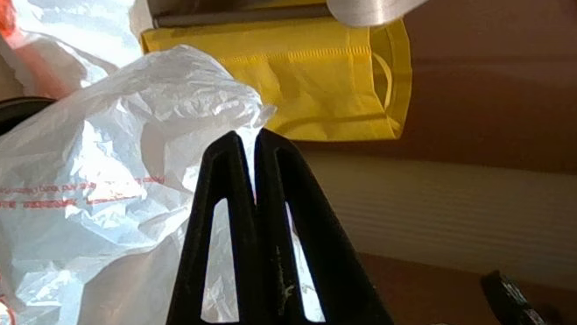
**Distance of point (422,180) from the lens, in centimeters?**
Point (422,180) sits about 89.1 centimeters away.

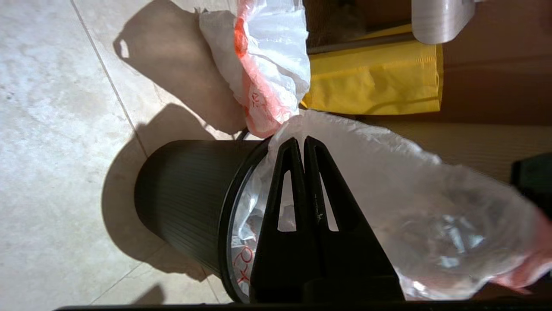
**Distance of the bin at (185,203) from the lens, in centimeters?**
The bin at (185,203) sits about 37.8 centimeters away.

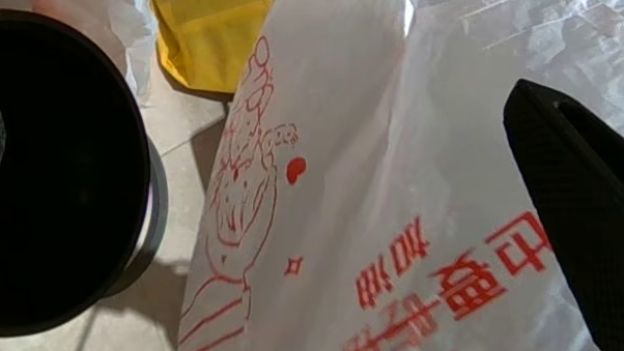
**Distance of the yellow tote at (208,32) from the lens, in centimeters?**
The yellow tote at (208,32) sits about 91.8 centimeters away.

